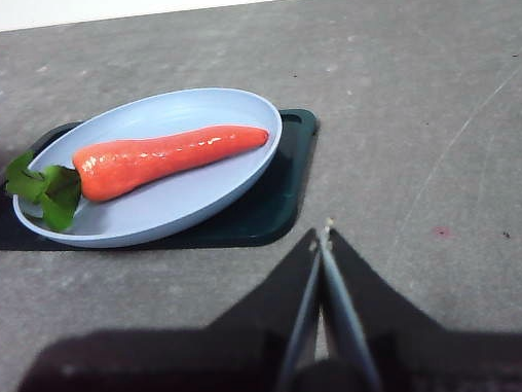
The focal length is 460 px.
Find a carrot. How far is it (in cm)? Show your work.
Pixel: (115, 167)
Opposite edges: (81, 178), (245, 126)
Size in pixels = √((245 − 81)² + (178 − 126)²) = 172 px
True size ≈ 12.0 cm
Distance = focal length × true size ÷ size in pixels = 460 × 12.0 ÷ 172 = 32.1 cm
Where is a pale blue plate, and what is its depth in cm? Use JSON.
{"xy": [175, 203], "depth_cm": 33.1}
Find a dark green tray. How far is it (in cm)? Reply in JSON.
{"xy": [262, 216], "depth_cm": 31.1}
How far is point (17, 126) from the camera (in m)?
0.50
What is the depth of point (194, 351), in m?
0.05
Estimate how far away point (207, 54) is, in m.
0.59
